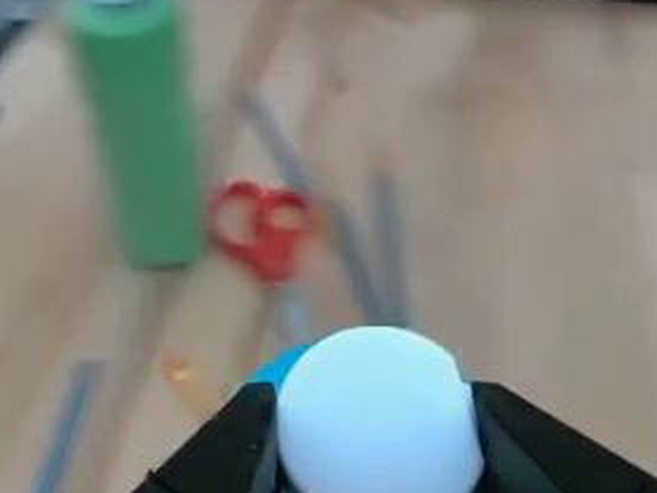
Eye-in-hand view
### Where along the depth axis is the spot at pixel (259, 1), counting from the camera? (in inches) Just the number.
23.3

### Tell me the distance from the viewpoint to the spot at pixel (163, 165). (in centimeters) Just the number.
34.9

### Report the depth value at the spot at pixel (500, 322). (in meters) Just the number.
0.374

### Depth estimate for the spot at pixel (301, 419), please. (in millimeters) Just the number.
93

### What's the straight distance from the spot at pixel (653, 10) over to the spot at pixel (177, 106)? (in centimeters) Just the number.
42.3

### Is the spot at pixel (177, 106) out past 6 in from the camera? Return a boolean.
True

